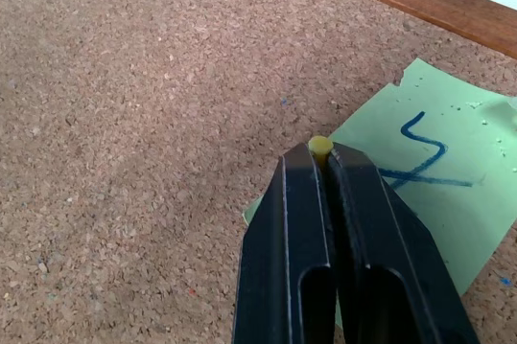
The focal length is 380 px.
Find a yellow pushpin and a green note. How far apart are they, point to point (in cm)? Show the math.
Yellow pushpin: pixel (320, 145), depth: about 10.2 cm
Green note: pixel (486, 145), depth: about 10.2 cm
Offset in the image plane: about 4.5 cm
Depth offset = 10.2 - 10.2 = 0.0 cm
Total distance = sqrt(offset in the image plane^2 + depth offset^2) = sqrt(4.5^2 + 0.0^2) = 4.5 cm
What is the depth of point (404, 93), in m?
0.115
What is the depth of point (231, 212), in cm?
10.4
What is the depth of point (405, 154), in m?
0.105
